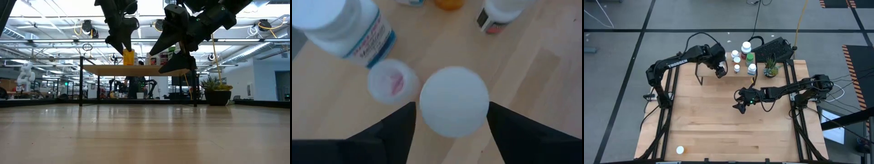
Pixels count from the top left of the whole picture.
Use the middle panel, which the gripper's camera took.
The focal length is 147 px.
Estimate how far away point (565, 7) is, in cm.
32.2
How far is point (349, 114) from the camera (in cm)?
14.9
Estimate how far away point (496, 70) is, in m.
0.307
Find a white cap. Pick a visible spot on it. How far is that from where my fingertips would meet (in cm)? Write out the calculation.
Where the fingertips would meet: pixel (451, 109), depth ≈ 11.0 cm
White cap: pixel (453, 101), depth ≈ 8.9 cm
Ahead = object depth - fingertip depth = 8.9 - 11.0 = -2.1 cm
Right of the fingertips ≈ -0.1 cm
Down from the fingertips ≈ -0.8 cm
Straight-line distance = √(ahead² + right² + down²) = √((-2.1)² + (-0.1)² + (-0.8)²) = 2.2 cm
